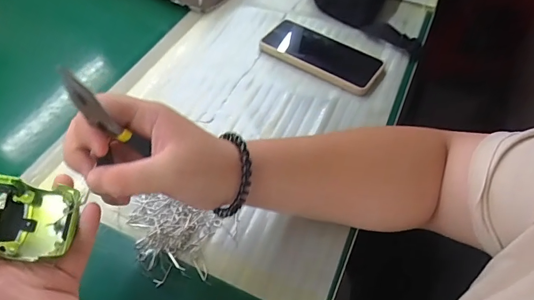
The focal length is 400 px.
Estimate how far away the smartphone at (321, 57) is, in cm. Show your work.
Edge pixels: (268, 33), (377, 81)
Actual size across the view ≈ 16.3 cm
Apparent size = sqrt((377 - 268)^2 + (81 - 33)^2) = 119 px
Depth = focal length * actual size / apparent size = 400 * 16.3 / 119 = 54.8 cm
